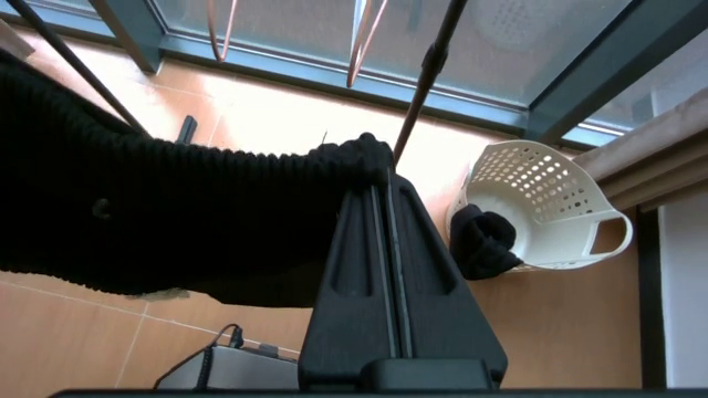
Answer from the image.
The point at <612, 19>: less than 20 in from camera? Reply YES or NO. NO
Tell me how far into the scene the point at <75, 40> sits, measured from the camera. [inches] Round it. 56
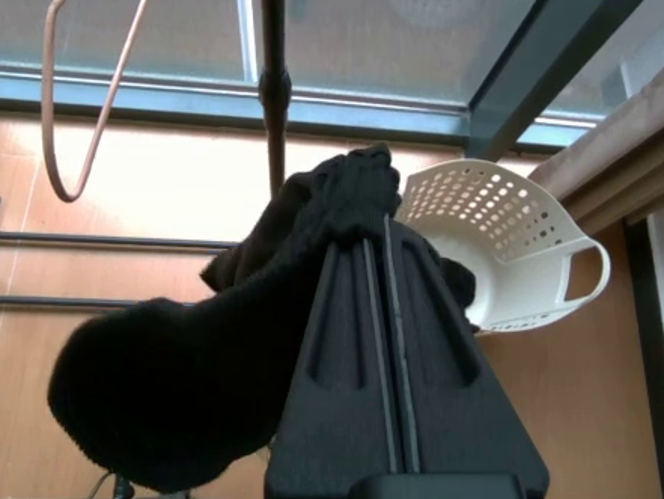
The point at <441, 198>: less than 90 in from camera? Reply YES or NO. YES
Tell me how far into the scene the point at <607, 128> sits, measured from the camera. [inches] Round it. 39
